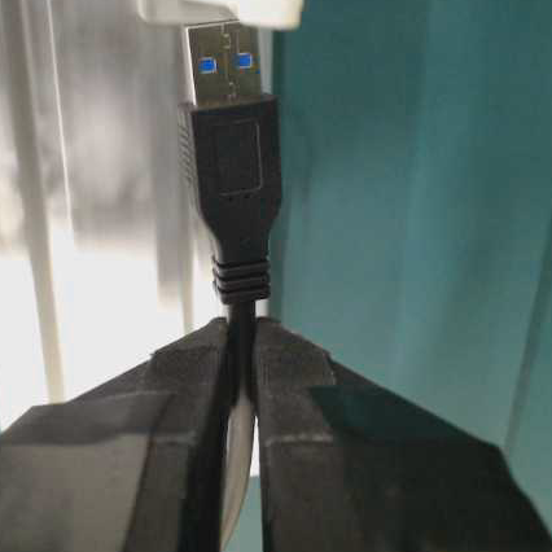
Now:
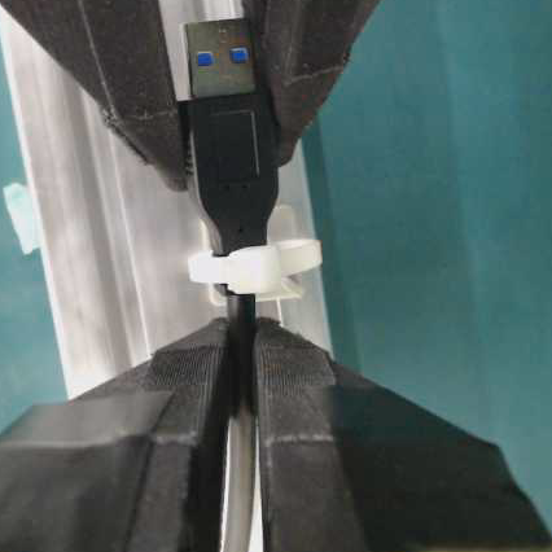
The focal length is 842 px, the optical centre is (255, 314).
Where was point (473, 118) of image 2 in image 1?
out of view
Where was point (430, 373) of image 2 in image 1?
[357, 149]
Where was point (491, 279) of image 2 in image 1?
[443, 54]
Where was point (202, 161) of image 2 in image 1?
moved
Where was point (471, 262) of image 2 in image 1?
[426, 31]
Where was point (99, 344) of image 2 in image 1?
out of view
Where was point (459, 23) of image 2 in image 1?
out of view
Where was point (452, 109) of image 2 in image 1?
out of view
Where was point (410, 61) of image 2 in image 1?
out of view
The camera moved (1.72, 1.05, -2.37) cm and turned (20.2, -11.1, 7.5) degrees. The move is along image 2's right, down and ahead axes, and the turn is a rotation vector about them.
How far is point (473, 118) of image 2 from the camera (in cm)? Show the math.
In image 1: out of view, so can't triangulate
Depth ≈ 21.6 cm
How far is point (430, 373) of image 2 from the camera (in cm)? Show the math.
In image 1: (357, 149)
Lens distortion: small
Without the rotation = (357, 149) rotated by (-20.2, 11.1, -7.5) degrees = (524, 425)
Disparity in x = 524 - 430 = 94 px
Pixels from centre = 524 - 255 = 269 px
Depth = (focal length × move right - pixels from centre × move ahead) / disparity = (842 × 1.72 - 269 × (-2.37)) / 94 = (1448.24 - (-637.53)) / 94 = 2085.77 / 94 = 22.2 cm
